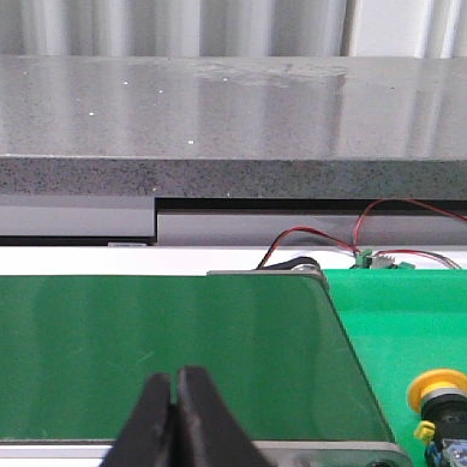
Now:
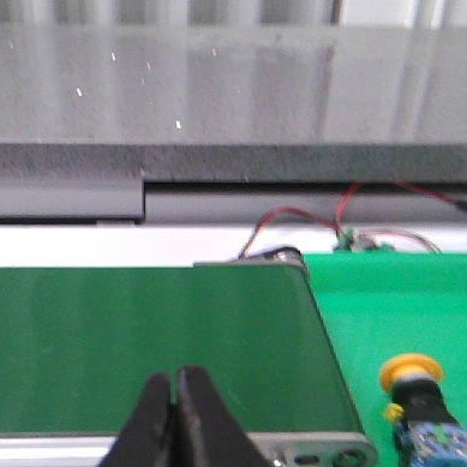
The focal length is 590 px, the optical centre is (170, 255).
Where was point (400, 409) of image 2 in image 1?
[432, 426]
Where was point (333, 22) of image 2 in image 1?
[343, 53]
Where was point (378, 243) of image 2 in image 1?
[397, 262]
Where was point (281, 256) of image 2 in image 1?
[299, 267]
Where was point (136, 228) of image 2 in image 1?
[148, 249]
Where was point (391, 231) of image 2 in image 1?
[411, 250]
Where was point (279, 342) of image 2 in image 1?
[300, 351]
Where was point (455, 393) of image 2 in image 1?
out of view
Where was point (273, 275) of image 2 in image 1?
[290, 284]
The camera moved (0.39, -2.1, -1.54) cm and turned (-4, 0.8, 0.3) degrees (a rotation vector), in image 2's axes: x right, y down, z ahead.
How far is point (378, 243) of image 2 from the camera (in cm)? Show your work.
Match in image 1: (397, 262)
Lens distortion: small
Corrected for the turn = (397, 262) rotated by (4, -0.8, -0.3) degrees = (388, 220)
Disparity in y = 220 − 243 = -23 px
Pixels from centre = 220 − 255 = -35 px
Depth = (focal length × move down − pixels from centre × move ahead) ÷ disparity = (590 × (-2.1) − (-35) × (-1.54)) ÷ (-23) = (-1239 − 53.9) ÷ (-23) = -1292.9 ÷ (-23) = 56.2 cm
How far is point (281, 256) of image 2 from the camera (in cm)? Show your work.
Match in image 1: (299, 267)
Lens distortion: small
Corrected for the turn = (299, 267) rotated by (4, -0.8, -0.3) degrees = (290, 225)
Disparity in y = 225 − 256 = -31 px
Pixels from centre = 225 − 255 = -30 px
Depth = (focal length × move down − pixels from centre × move ahead) ÷ disparity = (590 × (-2.1) − (-30) × (-1.54)) ÷ (-31) = (-1239 − 46.2) ÷ (-31) = -1285.2 ÷ (-31) = 41.5 cm
